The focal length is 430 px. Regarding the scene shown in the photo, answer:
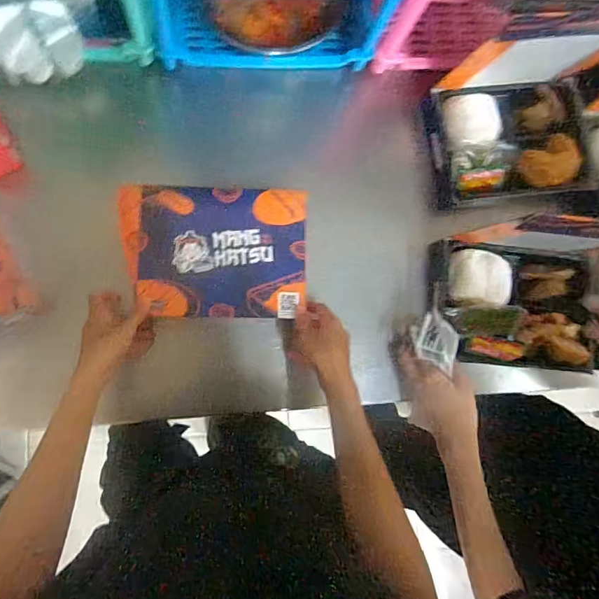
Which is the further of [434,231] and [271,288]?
[434,231]

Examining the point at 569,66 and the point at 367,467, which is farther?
the point at 569,66

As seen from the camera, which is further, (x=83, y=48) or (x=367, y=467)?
(x=83, y=48)

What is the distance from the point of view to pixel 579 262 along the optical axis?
62.1cm

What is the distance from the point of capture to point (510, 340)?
0.61 metres

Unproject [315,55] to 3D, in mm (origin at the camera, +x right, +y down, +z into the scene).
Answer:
(20, -348, 599)

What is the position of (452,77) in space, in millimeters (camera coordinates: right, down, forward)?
(208, -312, 610)

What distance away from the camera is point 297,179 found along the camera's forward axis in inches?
32.83

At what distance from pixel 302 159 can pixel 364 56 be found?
0.802 feet

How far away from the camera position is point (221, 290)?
0.54 m

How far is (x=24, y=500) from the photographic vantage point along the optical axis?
1.191 feet

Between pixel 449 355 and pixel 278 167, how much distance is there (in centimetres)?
49.7

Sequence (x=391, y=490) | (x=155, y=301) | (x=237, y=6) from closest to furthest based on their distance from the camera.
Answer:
(x=391, y=490) → (x=155, y=301) → (x=237, y=6)

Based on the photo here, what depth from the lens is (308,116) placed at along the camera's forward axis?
2.503ft

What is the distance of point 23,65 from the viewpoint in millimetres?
503

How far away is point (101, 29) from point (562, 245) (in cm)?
69.0

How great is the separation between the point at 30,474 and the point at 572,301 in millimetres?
683

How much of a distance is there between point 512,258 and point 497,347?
0.405 ft

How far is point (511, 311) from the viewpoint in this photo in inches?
24.08

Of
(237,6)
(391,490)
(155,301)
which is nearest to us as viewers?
(391,490)

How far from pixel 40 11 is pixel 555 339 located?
79.5 centimetres

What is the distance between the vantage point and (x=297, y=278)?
1.842ft

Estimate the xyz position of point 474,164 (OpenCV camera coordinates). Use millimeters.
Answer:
(245, -195, 635)
